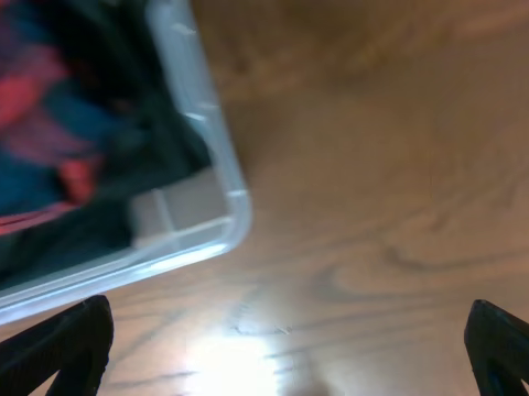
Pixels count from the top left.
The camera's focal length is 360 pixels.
finger alignment to the plaid garment at x=23, y=132 (m; use signs: + is right and down): [-0.151, -0.021]
gap fingertips the container at x=193, y=213 (m): 0.274
tool tip to the plaid garment at x=23, y=132 along axis (m): 0.124
